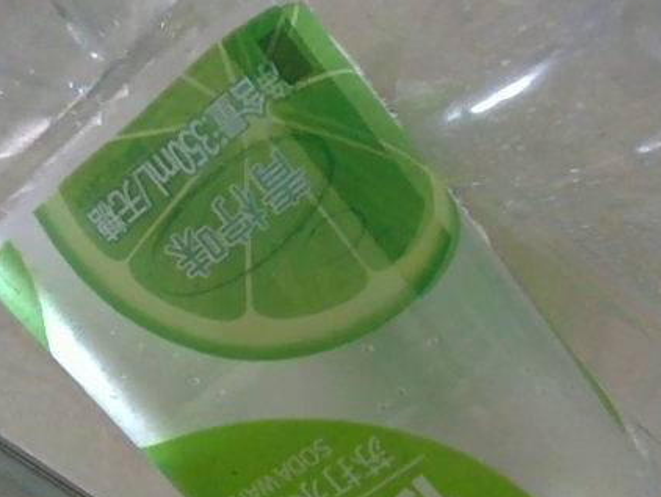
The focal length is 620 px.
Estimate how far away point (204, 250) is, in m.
0.07
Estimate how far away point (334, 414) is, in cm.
7.4
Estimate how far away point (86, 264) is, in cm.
7.2
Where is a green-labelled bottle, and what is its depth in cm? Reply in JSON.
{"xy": [303, 380], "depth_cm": 7.3}
